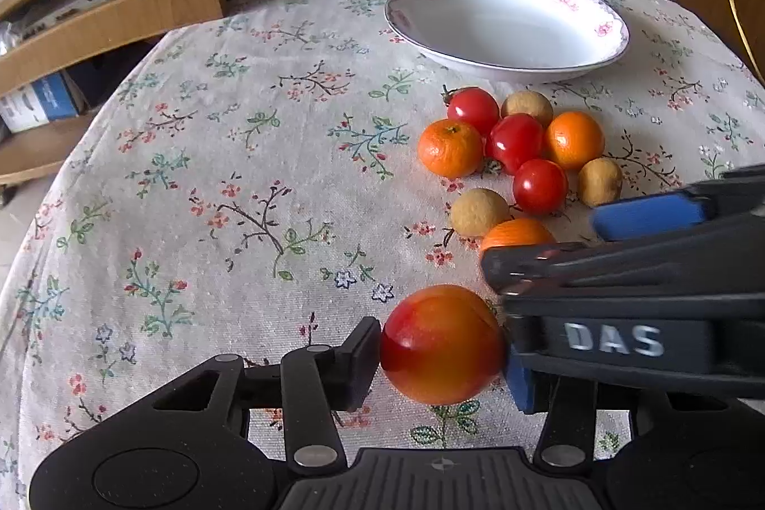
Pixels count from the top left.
By the rule that equal-sized things look smaller with distance, which of two equal-sized objects at these positions would seem largest, the large tomato at pixel (441, 338) or the small brown kiwi-like fruit at pixel (478, 209)? Answer: The large tomato.
To slide the white flower-rimmed plate at pixel (516, 26) toward the centre of the photo, which side of it should you push on, right or left? Answer: Right.
To make 'the small brown kiwi-like fruit at pixel (478, 209) is ___ the camera than the large tomato at pixel (441, 338)' false, which would you put in the blank, farther from or closer to? Answer: Closer to.
